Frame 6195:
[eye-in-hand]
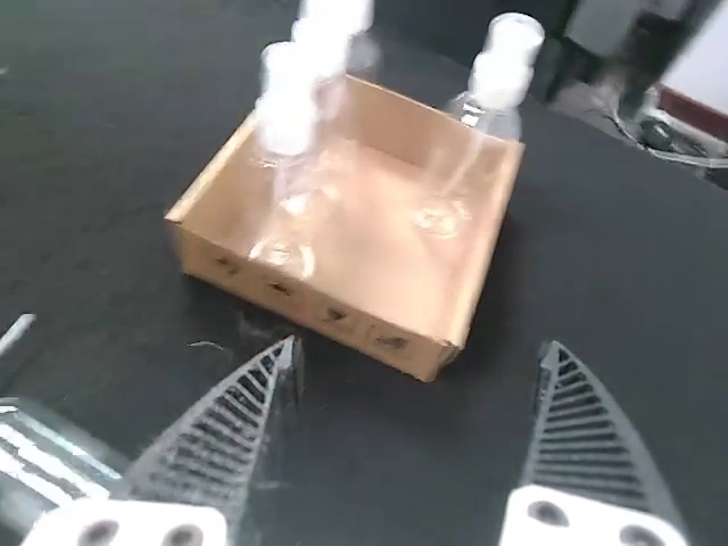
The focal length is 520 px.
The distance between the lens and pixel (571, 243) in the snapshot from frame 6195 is 0.345 m.
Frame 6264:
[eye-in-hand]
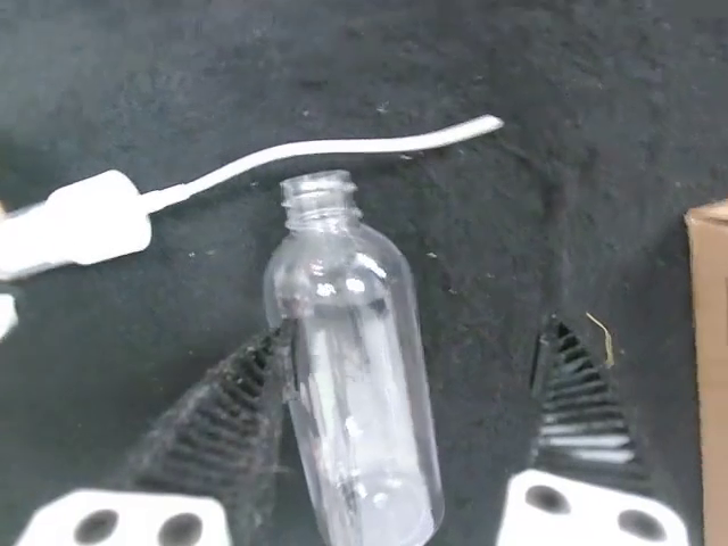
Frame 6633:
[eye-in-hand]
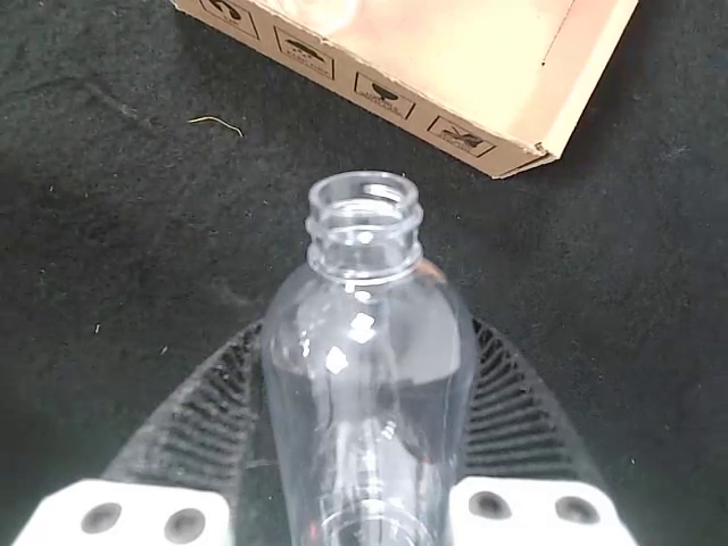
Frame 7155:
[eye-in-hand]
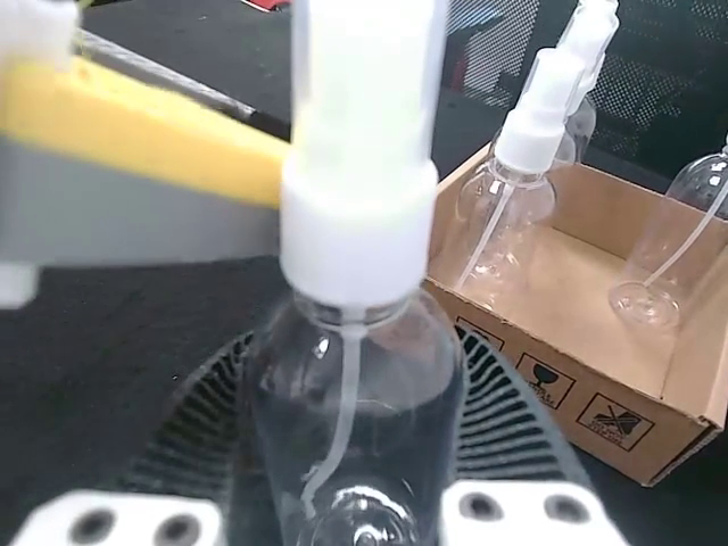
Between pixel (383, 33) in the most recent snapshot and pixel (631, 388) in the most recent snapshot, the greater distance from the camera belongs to pixel (631, 388) in the most recent snapshot.
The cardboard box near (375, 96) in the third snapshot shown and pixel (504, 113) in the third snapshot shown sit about 0.062 m from each other.
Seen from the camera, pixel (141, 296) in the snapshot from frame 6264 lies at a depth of 0.168 m.
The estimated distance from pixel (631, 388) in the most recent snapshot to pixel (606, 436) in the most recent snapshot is 0.031 m.
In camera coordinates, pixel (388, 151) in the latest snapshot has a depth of 0.073 m.
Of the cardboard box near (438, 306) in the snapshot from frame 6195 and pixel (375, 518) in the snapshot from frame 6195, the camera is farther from the cardboard box near (438, 306) in the snapshot from frame 6195.
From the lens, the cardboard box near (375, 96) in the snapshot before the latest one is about 0.192 m away.
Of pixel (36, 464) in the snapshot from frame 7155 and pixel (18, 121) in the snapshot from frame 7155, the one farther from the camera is pixel (36, 464) in the snapshot from frame 7155.
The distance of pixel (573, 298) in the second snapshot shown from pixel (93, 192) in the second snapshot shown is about 0.160 m.
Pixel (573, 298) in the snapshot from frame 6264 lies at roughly 0.183 m from the camera.
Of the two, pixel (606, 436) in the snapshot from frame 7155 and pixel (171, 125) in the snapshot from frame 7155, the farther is pixel (606, 436) in the snapshot from frame 7155.
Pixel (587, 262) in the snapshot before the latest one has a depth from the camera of 0.224 m.
